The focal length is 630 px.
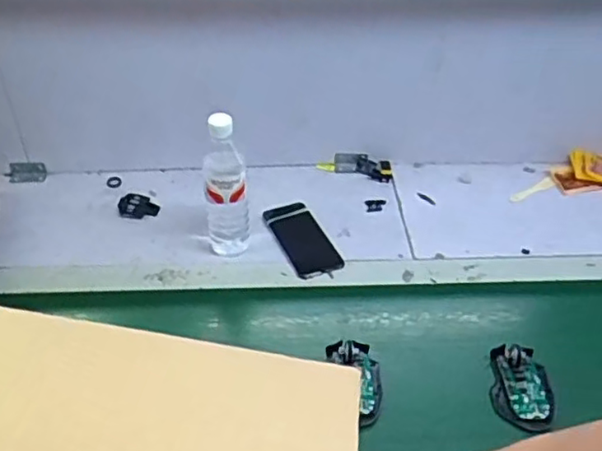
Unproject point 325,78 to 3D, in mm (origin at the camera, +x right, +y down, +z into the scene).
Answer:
(41, -242, 1042)

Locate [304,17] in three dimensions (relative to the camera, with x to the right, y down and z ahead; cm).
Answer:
(0.5, -31.5, 96.2)

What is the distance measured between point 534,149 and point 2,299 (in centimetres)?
88.7

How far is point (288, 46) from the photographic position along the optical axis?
3.349 ft

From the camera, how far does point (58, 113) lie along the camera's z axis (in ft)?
3.749

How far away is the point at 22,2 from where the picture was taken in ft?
3.181

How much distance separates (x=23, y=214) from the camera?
1.039 meters

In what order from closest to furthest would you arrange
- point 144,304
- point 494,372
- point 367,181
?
point 494,372 < point 144,304 < point 367,181

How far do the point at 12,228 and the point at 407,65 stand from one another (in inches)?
26.77

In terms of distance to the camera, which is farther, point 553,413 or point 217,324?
point 217,324

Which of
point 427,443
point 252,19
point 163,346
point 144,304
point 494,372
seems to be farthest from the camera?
point 252,19

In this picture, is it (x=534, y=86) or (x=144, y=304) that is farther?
(x=534, y=86)

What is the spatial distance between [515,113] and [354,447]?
0.774 metres

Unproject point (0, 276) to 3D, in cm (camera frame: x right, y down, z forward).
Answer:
(-43.8, 7.4, 92.5)

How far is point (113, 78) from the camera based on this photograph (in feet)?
3.615

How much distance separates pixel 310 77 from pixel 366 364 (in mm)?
497

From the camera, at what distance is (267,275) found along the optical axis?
92.0 centimetres

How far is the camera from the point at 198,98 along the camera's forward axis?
1129 mm

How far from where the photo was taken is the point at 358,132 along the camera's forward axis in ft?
3.636

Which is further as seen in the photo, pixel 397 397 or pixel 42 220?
pixel 42 220

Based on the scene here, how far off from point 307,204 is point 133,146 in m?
0.390

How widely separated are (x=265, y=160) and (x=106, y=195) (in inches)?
11.79

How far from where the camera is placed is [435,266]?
3.079 feet
